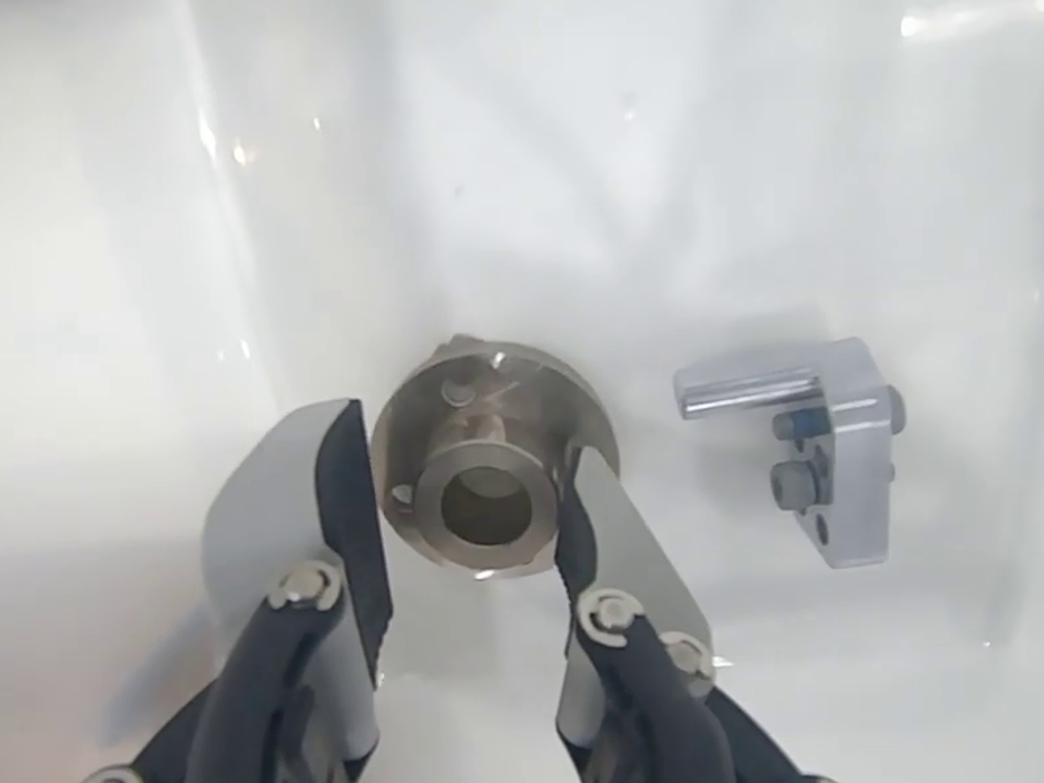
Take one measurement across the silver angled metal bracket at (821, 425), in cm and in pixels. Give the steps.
True size ~ 2.7 cm
Edges: (769, 477), (878, 369)
Apparent size = sqrt((878 - 769)**2 + (477 - 369)**2) = 153 px
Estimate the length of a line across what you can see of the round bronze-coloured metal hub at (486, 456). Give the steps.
True size ~ 4.7 cm
Edges: (422, 555), (553, 356)
Apparent size = sqrt((553 - 422)**2 + (555 - 356)**2) = 238 px
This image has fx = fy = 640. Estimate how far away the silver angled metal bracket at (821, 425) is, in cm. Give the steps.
Distance from the camera = focal length * true size / apparent size = 640 * 2.7 / 153 = 11.3 cm
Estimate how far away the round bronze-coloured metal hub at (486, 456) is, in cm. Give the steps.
Distance from the camera = focal length * true size / apparent size = 640 * 4.7 / 238 = 12.6 cm
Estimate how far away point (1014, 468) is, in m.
0.12
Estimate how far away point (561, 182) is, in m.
0.12
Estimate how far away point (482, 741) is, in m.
0.17
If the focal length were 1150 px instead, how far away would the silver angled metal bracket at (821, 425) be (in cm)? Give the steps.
Distance from the camera = focal length * true size / apparent size = 1150 * 2.7 / 153 = 20.3 cm
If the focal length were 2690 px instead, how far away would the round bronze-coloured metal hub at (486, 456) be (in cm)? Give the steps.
Distance from the camera = focal length * true size / apparent size = 2690 * 4.7 / 238 = 53.1 cm
